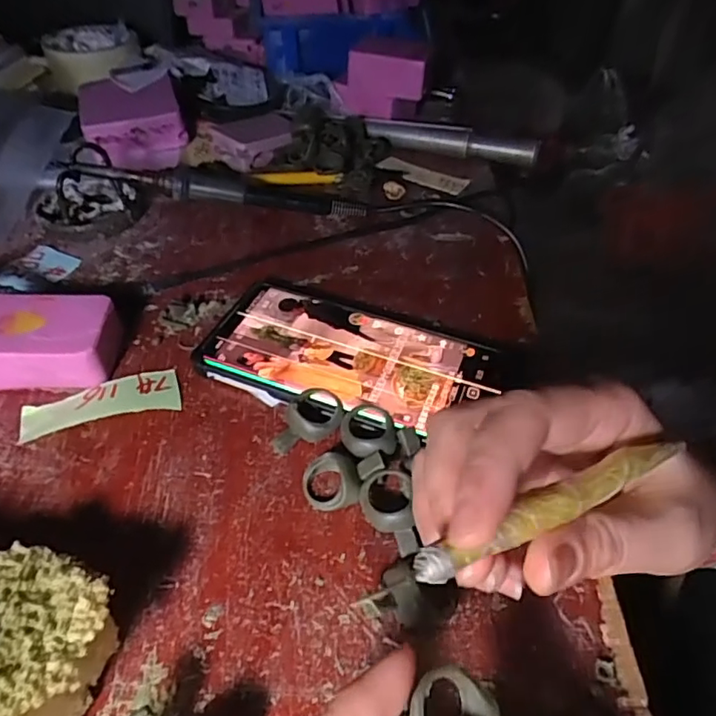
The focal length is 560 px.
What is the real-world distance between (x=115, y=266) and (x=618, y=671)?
1.131ft

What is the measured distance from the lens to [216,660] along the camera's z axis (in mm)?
201

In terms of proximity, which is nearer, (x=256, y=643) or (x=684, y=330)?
(x=256, y=643)

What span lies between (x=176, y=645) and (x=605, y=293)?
1580 millimetres

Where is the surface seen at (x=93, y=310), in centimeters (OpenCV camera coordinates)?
(-13.9, -2.5, 29.3)

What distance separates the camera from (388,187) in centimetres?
44.0

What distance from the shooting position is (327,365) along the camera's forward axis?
0.292 metres

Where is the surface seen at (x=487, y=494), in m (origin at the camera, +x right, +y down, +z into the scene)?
(0.034, 0.036, 0.145)

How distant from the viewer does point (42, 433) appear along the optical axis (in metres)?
0.261

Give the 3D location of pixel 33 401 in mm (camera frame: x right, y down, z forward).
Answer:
(-166, 22, 284)

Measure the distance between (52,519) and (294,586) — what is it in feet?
0.353

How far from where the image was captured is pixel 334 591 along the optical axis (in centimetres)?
21.9

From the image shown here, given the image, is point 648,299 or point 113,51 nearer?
point 113,51

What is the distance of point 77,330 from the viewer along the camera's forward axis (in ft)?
0.922

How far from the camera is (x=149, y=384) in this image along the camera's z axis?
288mm

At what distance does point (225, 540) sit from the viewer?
0.765ft

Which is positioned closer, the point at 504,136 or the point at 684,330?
the point at 684,330

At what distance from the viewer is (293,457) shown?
10.38 inches

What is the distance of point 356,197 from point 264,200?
0.265 feet

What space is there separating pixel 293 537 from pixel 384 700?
96mm

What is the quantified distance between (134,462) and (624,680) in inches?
8.62

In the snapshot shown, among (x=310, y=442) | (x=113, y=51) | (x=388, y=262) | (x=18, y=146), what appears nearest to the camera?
(x=310, y=442)

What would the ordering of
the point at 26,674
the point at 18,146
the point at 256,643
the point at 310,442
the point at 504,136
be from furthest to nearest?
1. the point at 504,136
2. the point at 18,146
3. the point at 310,442
4. the point at 256,643
5. the point at 26,674
